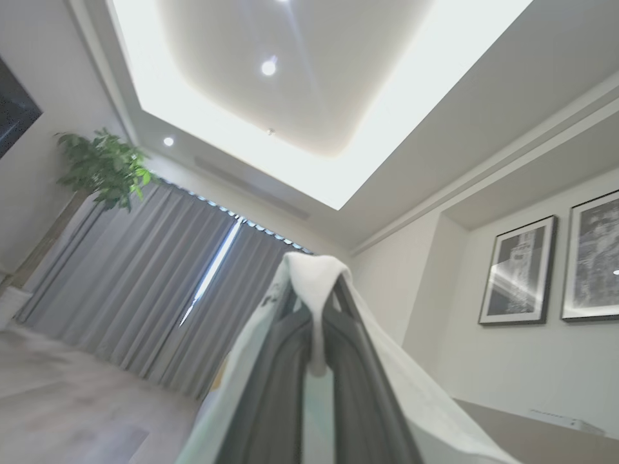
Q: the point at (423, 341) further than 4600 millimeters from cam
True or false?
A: False.
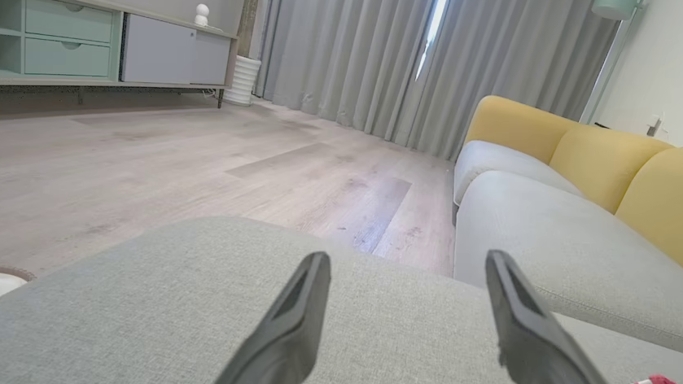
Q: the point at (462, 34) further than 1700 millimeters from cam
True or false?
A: True.
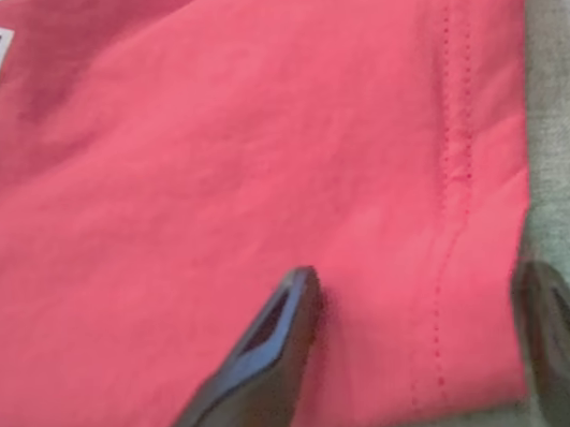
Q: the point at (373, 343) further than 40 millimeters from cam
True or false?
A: True.
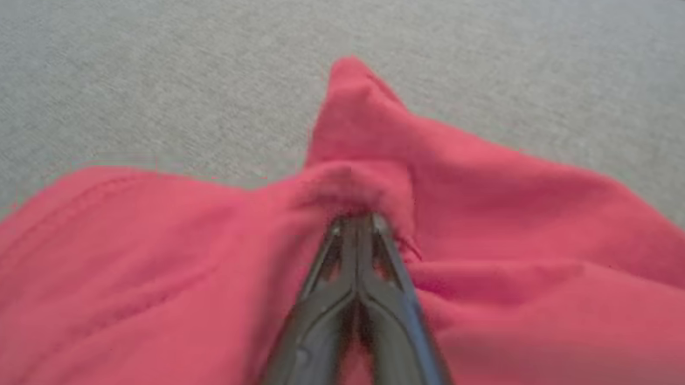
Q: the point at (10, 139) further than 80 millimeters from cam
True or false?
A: True.
